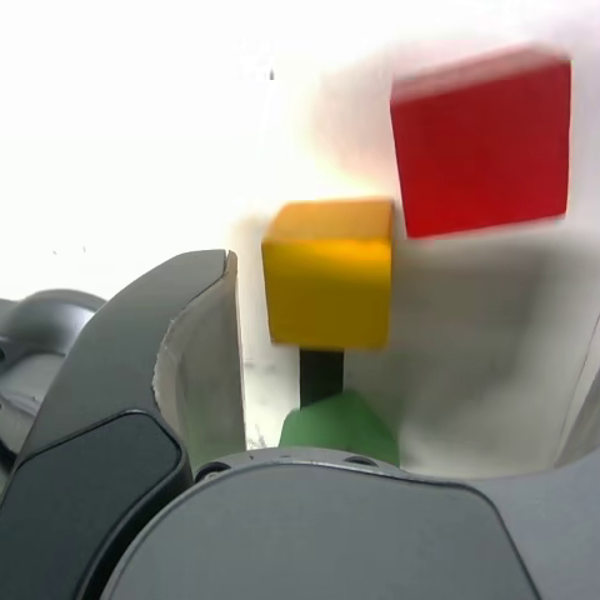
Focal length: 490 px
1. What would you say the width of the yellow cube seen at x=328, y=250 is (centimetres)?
4 cm
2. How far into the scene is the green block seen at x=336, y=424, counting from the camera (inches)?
8 in
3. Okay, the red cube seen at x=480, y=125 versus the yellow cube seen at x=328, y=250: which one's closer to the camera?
the red cube
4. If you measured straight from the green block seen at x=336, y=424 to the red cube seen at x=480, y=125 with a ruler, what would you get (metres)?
0.13 m
